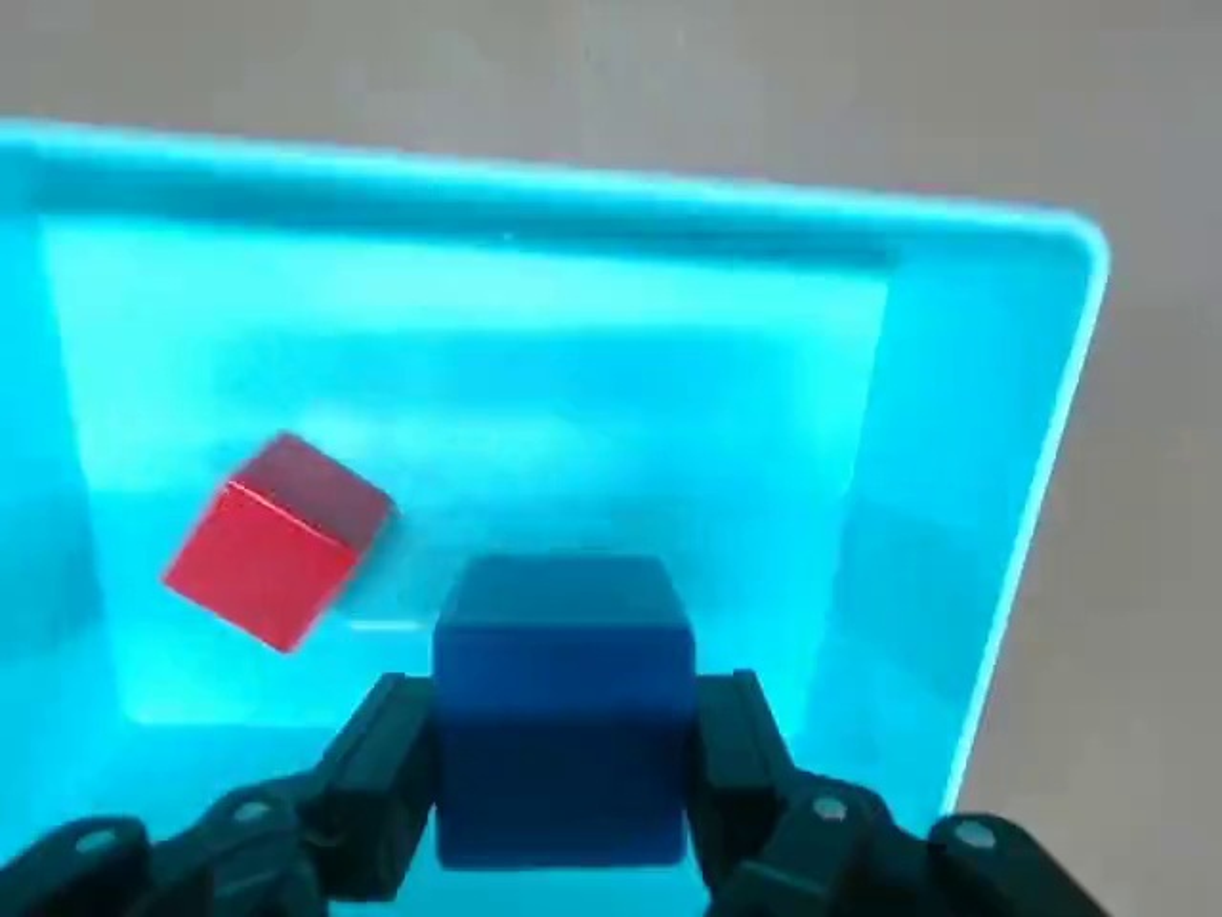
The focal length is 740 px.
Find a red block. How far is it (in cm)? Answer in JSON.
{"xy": [294, 520], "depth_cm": 23.9}
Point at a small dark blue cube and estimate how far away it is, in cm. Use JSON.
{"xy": [562, 654], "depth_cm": 12.0}
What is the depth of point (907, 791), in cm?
24.8
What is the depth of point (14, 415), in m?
0.244
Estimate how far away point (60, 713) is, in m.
0.276
